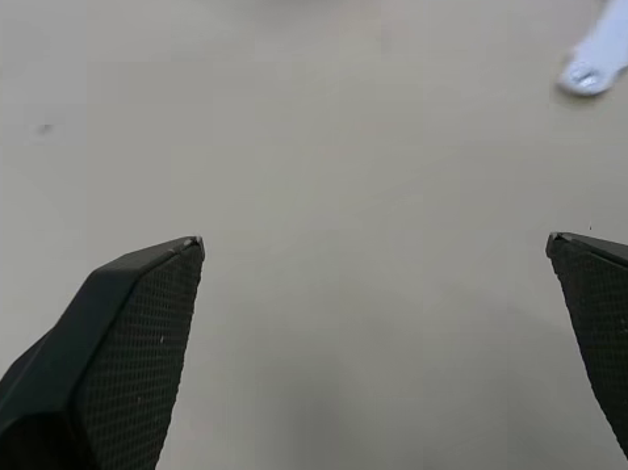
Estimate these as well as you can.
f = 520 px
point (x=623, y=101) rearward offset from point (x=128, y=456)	14.5 centimeters
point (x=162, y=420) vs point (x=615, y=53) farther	point (x=615, y=53)
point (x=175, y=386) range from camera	8.8 centimeters
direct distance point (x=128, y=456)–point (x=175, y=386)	2.0 centimeters
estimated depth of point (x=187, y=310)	9.6 centimeters
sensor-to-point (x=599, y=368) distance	8.4 centimeters
